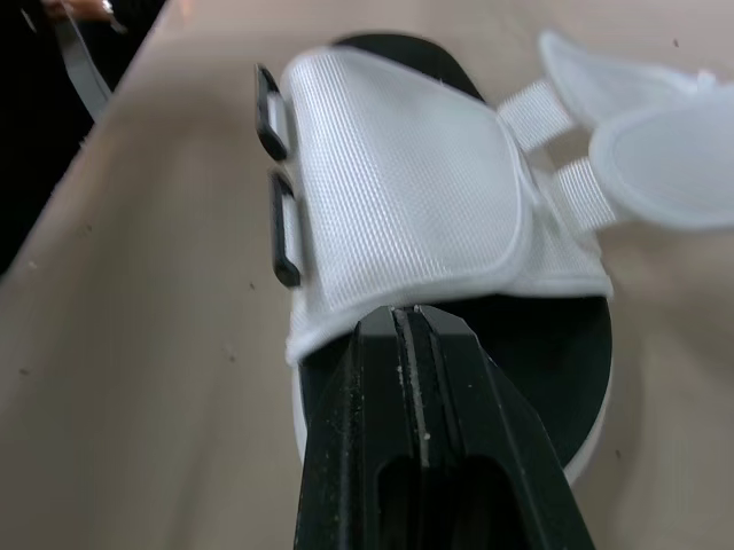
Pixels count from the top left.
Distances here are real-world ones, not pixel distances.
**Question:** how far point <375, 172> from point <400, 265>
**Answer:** 30 mm

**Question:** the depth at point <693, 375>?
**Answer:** 145 mm

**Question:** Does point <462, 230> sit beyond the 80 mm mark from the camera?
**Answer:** yes

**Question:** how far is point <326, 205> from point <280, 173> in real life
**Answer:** 18 mm

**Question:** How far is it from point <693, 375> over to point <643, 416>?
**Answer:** 26 mm

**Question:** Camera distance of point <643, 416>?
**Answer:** 137 mm

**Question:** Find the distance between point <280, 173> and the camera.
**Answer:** 128 mm

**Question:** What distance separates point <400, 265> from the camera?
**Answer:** 108 mm

